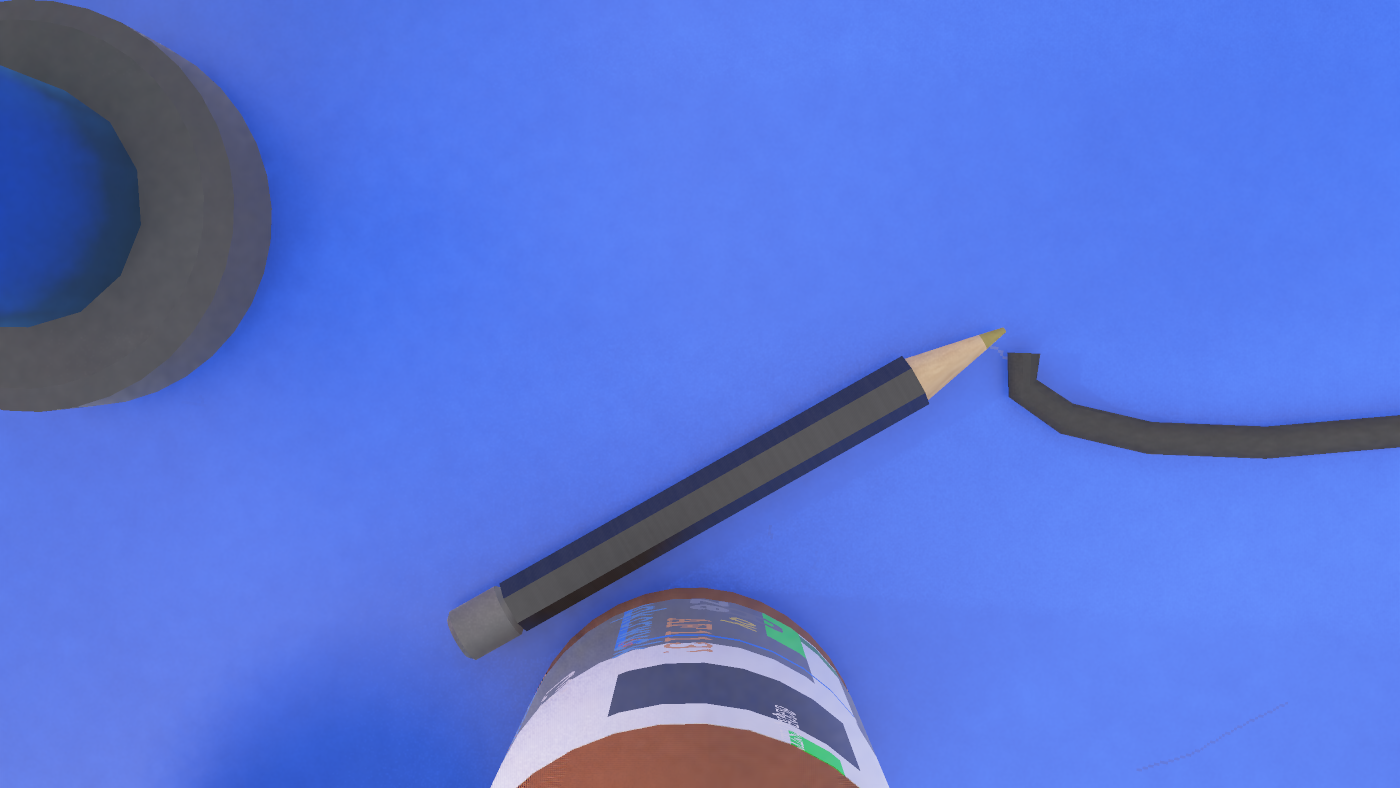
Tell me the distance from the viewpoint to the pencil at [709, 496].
33.1 cm
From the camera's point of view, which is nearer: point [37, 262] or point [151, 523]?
Point [37, 262]
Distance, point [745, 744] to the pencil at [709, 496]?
12.1 cm
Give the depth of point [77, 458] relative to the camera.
34.0 cm
